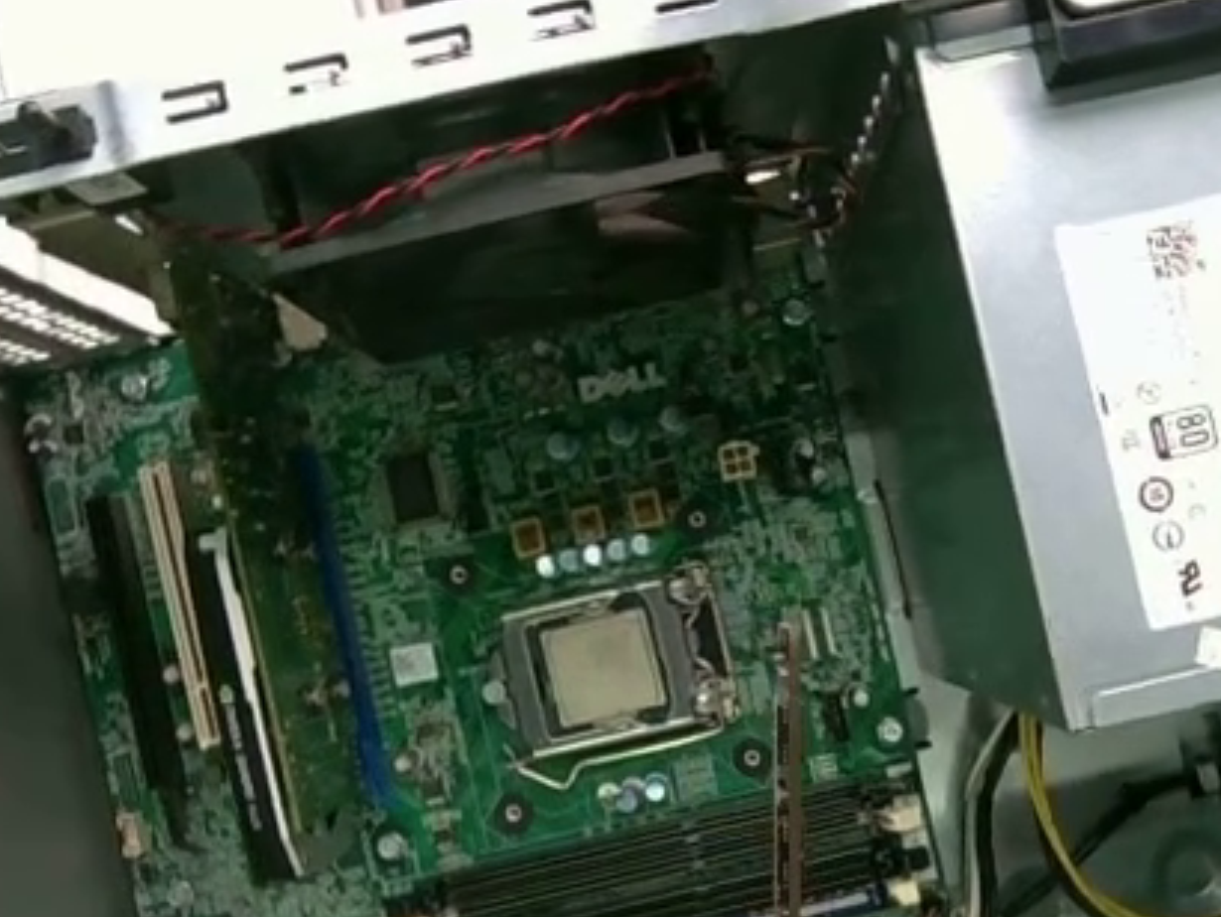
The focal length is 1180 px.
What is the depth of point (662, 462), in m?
0.36
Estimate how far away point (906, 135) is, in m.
0.24
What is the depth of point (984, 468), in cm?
24.1
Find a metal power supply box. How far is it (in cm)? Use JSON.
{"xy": [1130, 352], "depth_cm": 22.3}
